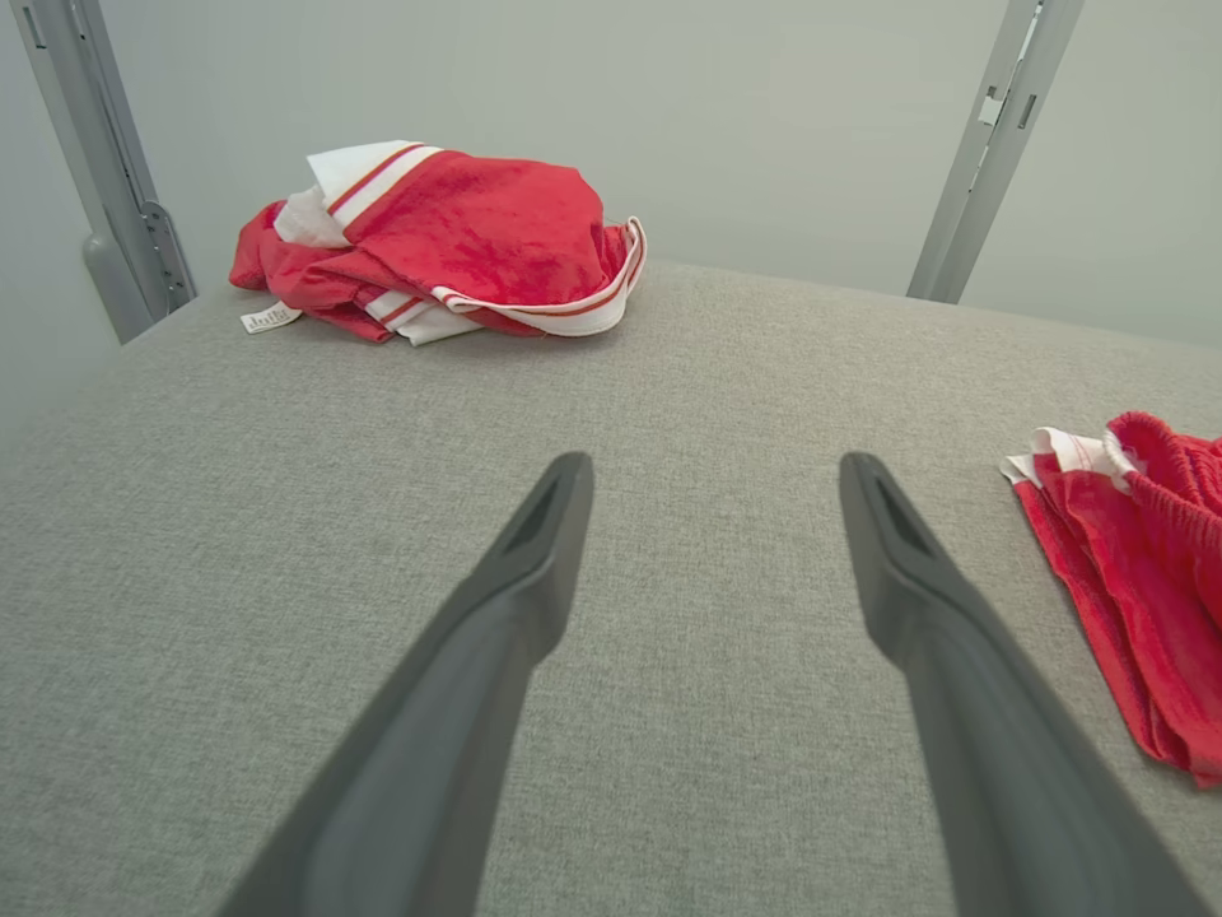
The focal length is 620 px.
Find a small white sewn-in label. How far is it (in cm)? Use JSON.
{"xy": [266, 320], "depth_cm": 34.8}
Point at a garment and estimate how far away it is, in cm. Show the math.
Location: (437, 243)
Endpoints: (425, 340), (454, 152)
Span in pixels = √((454 - 425)² + (340 - 152)²) = 190 px
True span ≈ 10.1 cm
Depth = focal length · true span / span in pixels = 620 · 10.1 / 190 = 33.0 cm
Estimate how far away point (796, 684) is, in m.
0.21
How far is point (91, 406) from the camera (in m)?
0.28
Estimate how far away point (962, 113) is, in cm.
68.3
